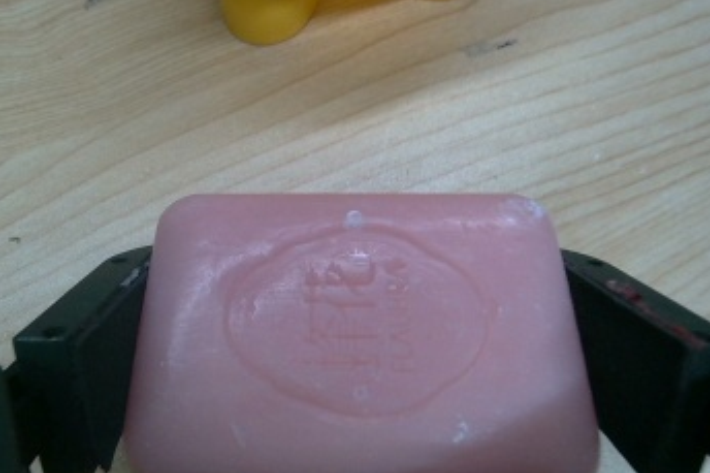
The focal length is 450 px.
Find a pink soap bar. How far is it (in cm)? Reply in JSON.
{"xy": [360, 356], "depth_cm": 7.0}
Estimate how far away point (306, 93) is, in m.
0.134
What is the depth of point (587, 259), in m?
0.084
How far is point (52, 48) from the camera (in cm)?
14.1
